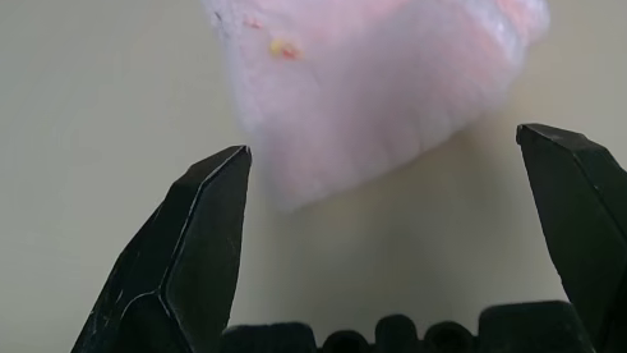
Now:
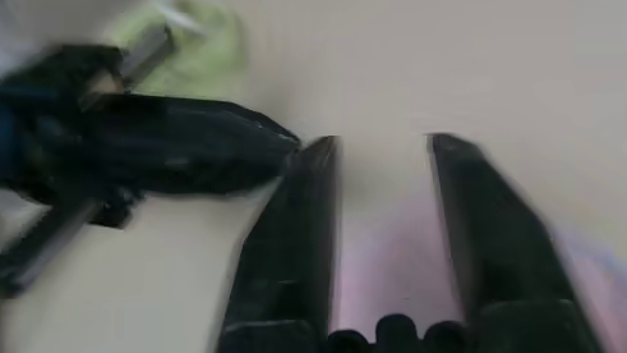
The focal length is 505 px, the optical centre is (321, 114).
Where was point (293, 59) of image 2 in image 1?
out of view
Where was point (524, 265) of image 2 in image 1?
on the gripper
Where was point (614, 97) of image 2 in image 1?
out of view
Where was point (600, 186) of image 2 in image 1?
out of view
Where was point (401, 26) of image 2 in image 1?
out of view
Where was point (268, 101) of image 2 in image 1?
out of view
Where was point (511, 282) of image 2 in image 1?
on the gripper
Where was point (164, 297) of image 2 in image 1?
out of view
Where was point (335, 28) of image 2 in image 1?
out of view
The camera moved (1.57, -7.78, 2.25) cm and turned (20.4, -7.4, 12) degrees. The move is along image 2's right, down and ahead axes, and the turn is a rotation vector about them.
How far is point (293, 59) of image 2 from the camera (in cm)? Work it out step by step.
Match in image 1: out of view, so can't triangulate
Depth by eye ≈ 41.5 cm
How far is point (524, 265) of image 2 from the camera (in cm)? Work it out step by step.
Match in image 1: it moves with the camera, so can't triangulate
Depth by eye ≈ 8.0 cm
